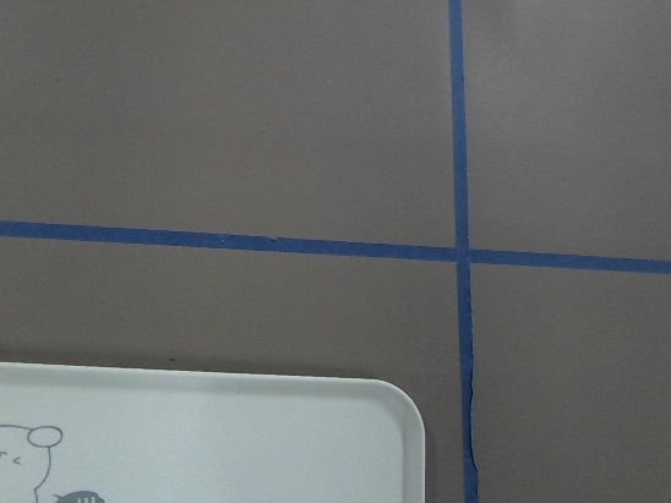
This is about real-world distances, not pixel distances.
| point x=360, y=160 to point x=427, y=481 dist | 21.8 cm |
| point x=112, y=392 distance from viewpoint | 33.7 cm |
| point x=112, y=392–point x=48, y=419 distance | 3.8 cm |
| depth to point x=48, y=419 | 32.6 cm |
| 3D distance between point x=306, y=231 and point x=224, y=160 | 7.3 cm |
